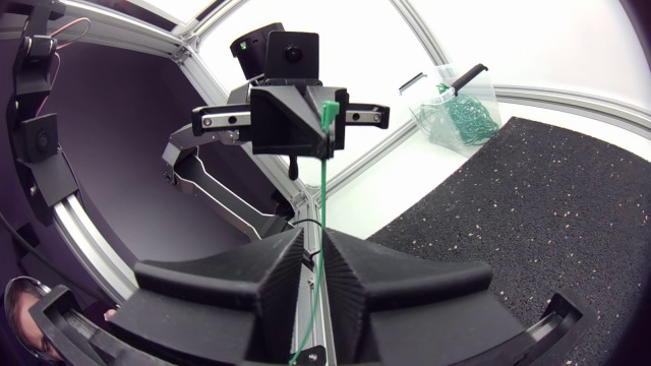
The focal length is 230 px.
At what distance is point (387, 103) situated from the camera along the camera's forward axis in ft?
2.548

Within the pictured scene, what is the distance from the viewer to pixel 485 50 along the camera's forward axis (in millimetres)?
477

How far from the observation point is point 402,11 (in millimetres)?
648

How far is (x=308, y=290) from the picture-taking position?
0.420m

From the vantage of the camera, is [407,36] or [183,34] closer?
[183,34]

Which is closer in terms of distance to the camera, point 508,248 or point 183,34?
point 508,248

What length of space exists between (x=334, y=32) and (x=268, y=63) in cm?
65.6

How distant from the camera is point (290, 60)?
0.585 feet

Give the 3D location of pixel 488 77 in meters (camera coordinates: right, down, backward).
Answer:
(0.377, -0.205, -0.370)

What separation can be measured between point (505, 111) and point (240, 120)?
665mm

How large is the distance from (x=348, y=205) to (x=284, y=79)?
1.785 feet

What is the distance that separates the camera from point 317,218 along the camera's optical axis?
2.348 ft

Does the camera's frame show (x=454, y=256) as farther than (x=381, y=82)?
No

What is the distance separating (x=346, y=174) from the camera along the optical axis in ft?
2.681

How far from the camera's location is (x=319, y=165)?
2.754ft

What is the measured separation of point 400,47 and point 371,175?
1.581ft

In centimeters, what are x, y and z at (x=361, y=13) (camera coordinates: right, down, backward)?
(16.2, -56.3, -67.4)

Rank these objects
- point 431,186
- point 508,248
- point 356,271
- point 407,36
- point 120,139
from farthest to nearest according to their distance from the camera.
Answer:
point 120,139 → point 407,36 → point 431,186 → point 508,248 → point 356,271

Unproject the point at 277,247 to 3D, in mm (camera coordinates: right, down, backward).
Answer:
(-12, 24, -69)

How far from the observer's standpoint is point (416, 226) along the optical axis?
40.5 cm

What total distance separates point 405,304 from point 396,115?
0.834m

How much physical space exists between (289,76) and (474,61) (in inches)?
28.17

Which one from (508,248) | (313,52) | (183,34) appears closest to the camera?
(313,52)
